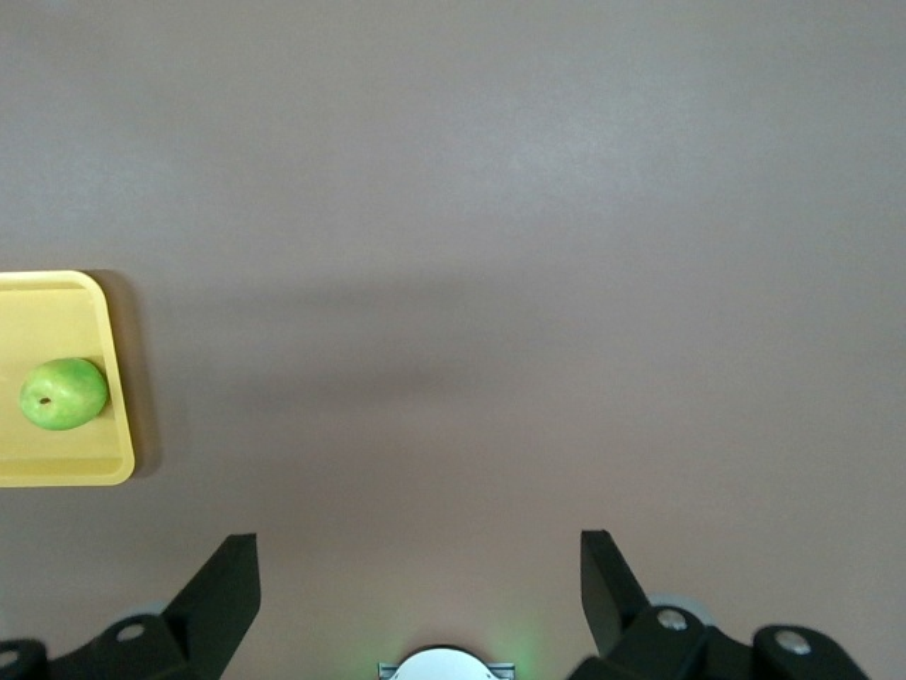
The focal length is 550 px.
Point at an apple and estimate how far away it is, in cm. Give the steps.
Location: (64, 393)
Opposite edges: (58, 359), (68, 429)
Size in pixels = sqrt((68 - 58)^2 + (429 - 359)^2) = 71 px
Real size: about 8.0 cm
Depth = focal length * real size / size in pixels = 550 * 8.0 / 71 = 62.0 cm
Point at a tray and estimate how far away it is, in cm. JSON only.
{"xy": [57, 459], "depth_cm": 68.8}
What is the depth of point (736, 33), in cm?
54.9
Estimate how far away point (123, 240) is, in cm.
62.8
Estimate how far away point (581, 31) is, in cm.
55.6
